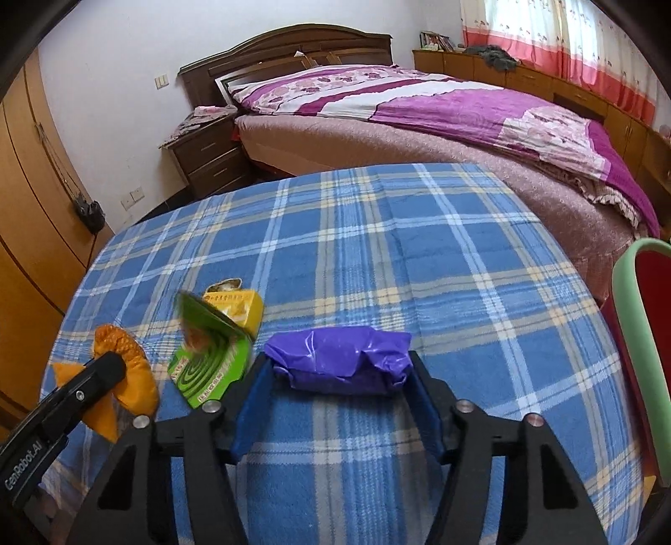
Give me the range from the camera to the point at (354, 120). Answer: ~73.7cm
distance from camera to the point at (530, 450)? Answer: ~4.9cm
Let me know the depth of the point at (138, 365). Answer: ~11.9cm
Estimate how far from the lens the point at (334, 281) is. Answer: ~16.8cm
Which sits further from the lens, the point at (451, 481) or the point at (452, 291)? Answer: the point at (452, 291)
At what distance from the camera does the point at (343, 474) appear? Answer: ~9.5cm
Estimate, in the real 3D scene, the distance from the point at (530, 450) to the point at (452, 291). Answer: ~11.1cm
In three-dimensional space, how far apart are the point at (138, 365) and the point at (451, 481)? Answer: ~16.8cm
